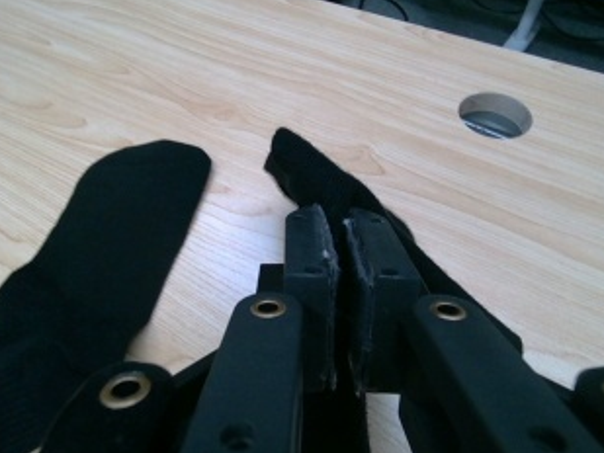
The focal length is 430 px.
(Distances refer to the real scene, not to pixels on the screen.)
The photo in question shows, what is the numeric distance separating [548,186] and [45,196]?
12.49 inches

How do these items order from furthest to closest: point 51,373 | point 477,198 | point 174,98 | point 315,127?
point 174,98
point 315,127
point 477,198
point 51,373

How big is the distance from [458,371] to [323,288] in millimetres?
31

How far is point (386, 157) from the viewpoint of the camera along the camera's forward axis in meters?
0.280

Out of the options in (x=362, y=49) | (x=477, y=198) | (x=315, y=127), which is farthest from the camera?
(x=362, y=49)

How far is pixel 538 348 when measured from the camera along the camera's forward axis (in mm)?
201

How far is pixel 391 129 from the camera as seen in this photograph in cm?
29.5

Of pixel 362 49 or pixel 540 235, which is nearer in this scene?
pixel 540 235

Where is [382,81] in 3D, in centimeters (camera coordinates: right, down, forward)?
(6.2, -11.2, 32.8)

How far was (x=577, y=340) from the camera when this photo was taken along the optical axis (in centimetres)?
20.3

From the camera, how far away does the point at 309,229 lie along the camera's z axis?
100mm

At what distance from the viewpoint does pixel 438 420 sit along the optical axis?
0.065 m

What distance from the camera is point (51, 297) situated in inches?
8.83

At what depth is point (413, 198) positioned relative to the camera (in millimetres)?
259

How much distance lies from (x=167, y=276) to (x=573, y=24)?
1783mm

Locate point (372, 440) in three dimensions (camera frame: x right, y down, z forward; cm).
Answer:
(3.0, 9.1, 18.0)

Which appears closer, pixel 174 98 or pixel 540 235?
pixel 540 235

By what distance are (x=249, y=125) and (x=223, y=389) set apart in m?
0.266

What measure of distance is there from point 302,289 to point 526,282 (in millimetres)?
184

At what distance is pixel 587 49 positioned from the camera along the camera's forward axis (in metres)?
1.404

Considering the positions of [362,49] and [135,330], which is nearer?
[135,330]

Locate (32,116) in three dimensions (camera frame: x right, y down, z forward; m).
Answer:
(-0.206, -0.085, 0.321)

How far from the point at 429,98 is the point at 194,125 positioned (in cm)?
17.3
